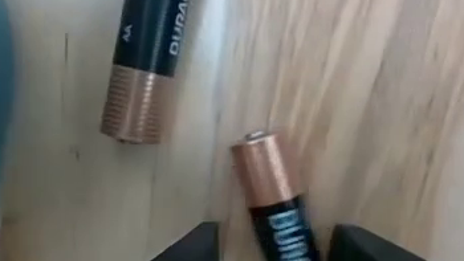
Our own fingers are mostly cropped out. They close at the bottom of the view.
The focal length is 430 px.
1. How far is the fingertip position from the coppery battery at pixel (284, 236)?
The fingertips are 1.3 cm from the coppery battery at pixel (284, 236).
